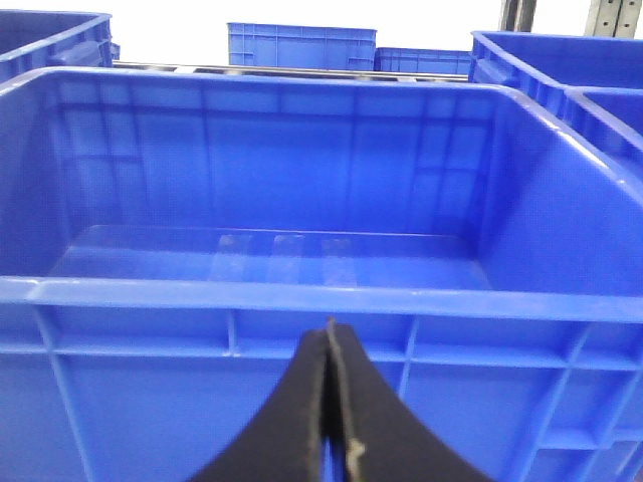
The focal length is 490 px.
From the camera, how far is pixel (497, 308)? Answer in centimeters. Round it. 17
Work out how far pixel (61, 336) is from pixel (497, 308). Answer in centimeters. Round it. 16
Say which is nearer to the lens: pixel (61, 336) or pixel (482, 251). pixel (61, 336)
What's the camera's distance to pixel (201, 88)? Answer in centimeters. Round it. 41
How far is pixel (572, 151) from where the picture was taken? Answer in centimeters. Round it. 31
